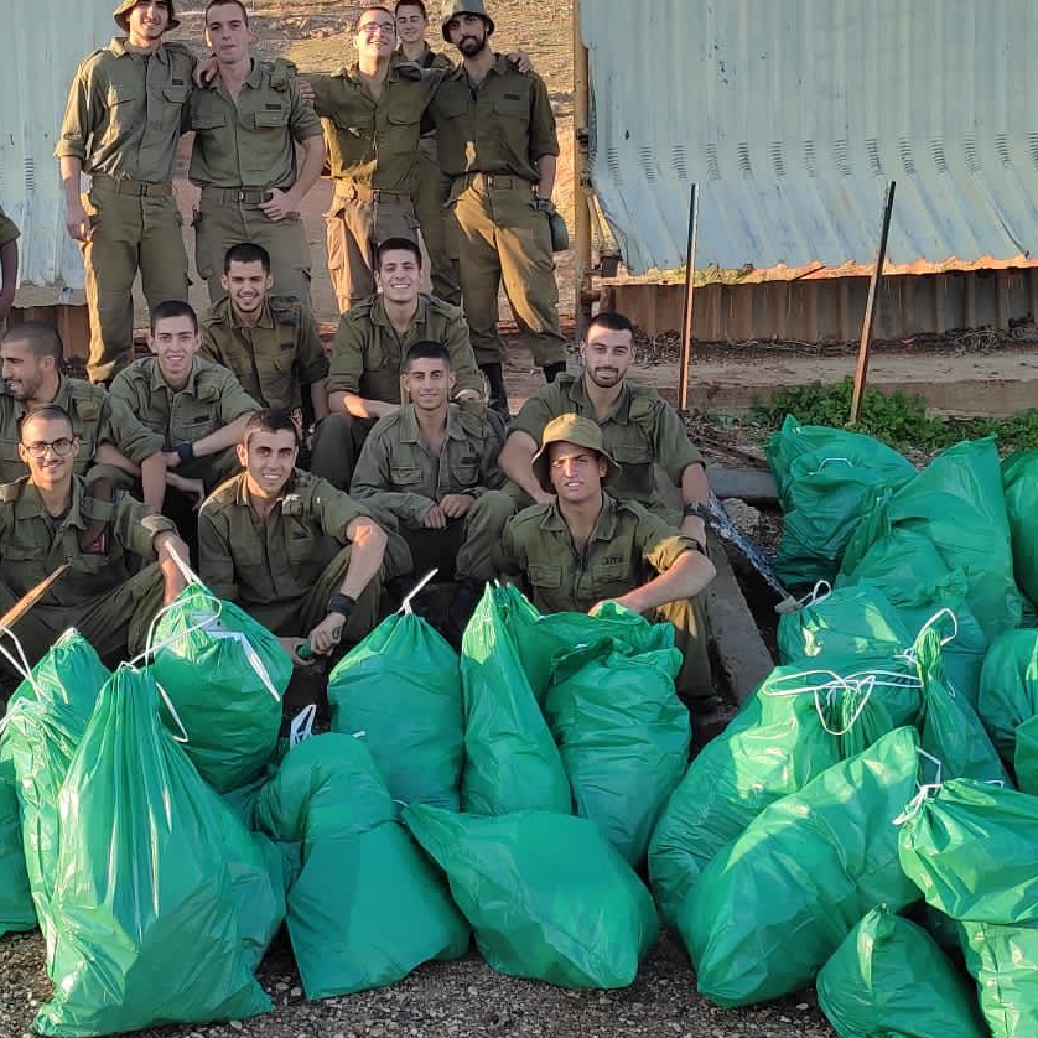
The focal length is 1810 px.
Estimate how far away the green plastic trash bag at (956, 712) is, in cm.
405.5
